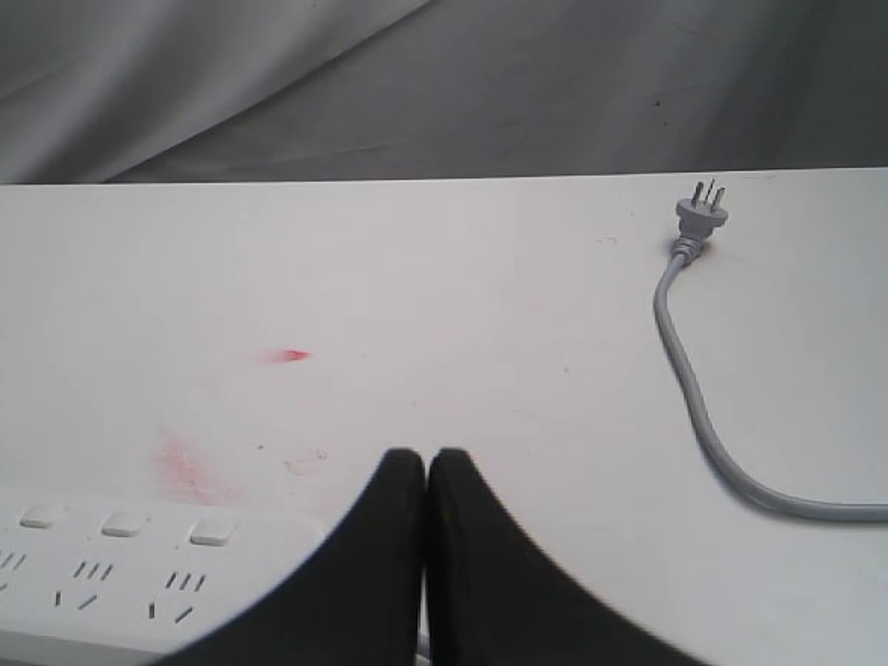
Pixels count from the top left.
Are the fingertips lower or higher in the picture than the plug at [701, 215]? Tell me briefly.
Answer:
The fingertips are lower in the picture.
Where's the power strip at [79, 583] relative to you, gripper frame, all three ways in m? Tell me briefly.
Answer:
Looks like 0.137 m to the left, 0.131 m down and 0.153 m forward.
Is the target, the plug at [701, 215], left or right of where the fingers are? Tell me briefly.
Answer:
Right, I think.
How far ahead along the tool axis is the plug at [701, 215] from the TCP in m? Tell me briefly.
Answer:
Still 0.400 m.
